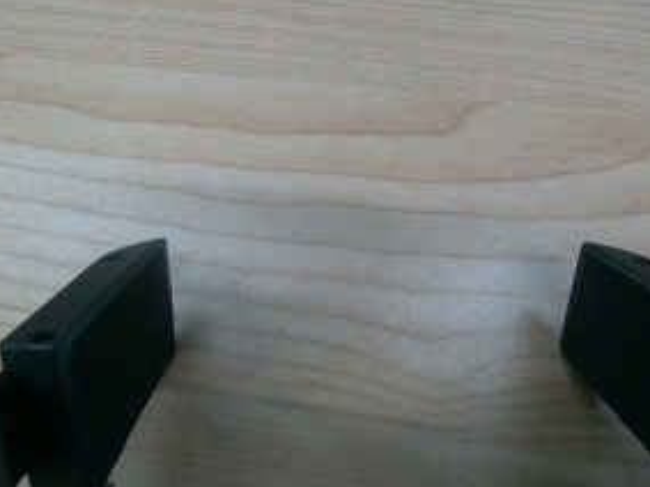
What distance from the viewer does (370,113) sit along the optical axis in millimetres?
130

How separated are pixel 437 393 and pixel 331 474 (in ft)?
0.09

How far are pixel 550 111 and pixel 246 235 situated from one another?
8.5 centimetres

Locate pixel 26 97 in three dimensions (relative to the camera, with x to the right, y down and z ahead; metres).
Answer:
(-0.081, -0.040, 0.134)

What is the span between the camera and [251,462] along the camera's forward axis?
9.5cm

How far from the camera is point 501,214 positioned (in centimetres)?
11.7

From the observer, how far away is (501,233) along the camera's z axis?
4.54 inches

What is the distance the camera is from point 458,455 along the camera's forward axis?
0.313ft

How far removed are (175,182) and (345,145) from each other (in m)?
0.04

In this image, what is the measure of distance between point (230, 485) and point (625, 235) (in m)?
0.10

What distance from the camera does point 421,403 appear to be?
0.326 ft

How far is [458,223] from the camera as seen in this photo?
0.382 feet

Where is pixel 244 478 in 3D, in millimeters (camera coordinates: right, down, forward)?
(-15, 45, 94)

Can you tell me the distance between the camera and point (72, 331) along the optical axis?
0.06 meters

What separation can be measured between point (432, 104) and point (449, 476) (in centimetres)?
8.9

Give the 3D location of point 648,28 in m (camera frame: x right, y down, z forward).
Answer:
(0.093, -0.062, 0.144)

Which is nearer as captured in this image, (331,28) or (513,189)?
(513,189)

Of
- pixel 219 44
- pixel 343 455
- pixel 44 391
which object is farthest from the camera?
pixel 219 44

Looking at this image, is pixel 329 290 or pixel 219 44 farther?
pixel 219 44

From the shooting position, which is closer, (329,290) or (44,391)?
(44,391)

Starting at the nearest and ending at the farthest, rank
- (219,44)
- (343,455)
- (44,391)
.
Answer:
(44,391) < (343,455) < (219,44)

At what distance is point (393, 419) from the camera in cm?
9.8

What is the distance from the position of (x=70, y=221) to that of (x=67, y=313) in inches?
2.39
